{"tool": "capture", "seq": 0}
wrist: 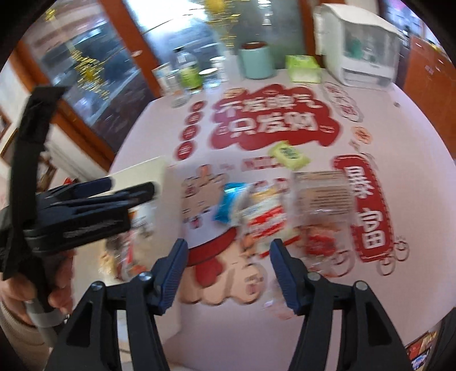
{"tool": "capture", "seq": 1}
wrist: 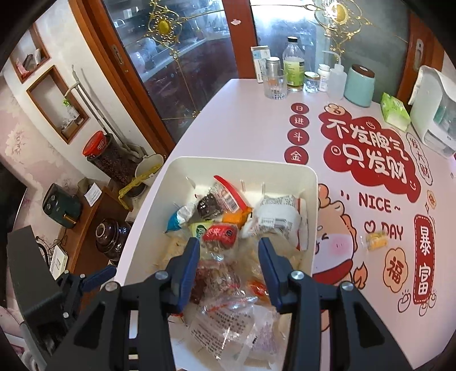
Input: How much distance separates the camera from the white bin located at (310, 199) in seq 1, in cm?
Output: 23.9
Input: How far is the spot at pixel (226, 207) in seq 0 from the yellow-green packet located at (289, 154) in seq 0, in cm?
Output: 15.0
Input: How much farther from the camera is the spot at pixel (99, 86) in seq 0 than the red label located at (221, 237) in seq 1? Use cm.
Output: 34.3
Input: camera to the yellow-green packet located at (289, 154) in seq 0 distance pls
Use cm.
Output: 29.8
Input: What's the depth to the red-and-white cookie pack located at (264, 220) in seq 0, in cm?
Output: 24.5
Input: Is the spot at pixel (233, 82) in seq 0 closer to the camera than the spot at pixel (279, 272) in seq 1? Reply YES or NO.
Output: NO
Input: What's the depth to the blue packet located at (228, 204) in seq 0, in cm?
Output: 27.5
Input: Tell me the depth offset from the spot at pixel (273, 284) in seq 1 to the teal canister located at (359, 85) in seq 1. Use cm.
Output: 27.2
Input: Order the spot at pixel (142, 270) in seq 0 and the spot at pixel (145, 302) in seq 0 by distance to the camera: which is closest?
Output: spot at pixel (145, 302) in seq 0
